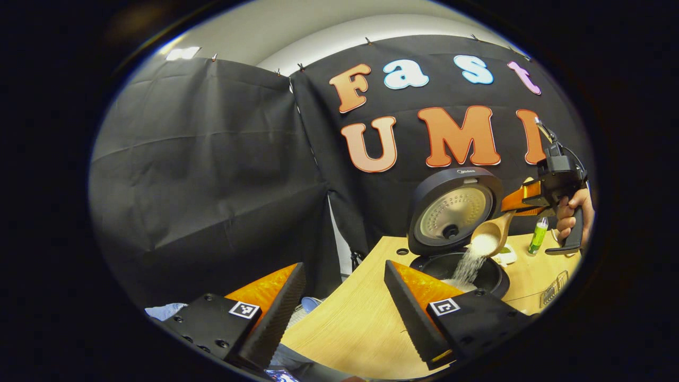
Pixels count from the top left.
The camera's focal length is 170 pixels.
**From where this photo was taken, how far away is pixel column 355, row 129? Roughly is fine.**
0.85 m

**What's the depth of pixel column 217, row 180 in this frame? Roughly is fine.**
0.52 m

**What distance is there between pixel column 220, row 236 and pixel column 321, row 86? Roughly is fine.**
1.10 m

